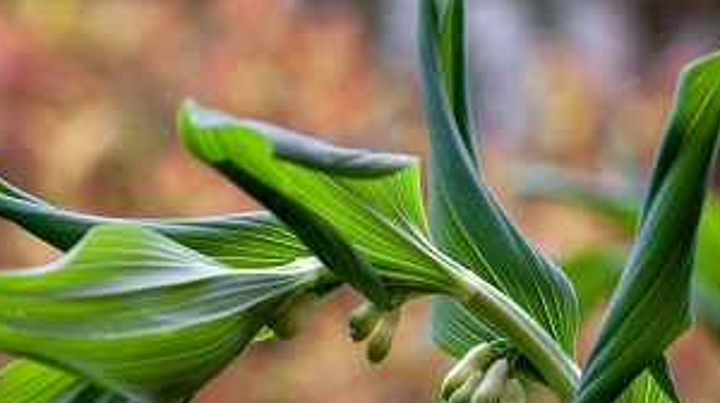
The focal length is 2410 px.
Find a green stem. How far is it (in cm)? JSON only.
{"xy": [524, 337], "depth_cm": 48.1}
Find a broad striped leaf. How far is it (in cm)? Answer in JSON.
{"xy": [466, 185], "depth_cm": 49.8}
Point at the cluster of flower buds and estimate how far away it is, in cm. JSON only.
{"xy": [488, 394], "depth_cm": 47.6}
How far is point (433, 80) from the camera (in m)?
0.49
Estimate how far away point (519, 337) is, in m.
0.48
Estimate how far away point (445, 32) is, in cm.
50.2
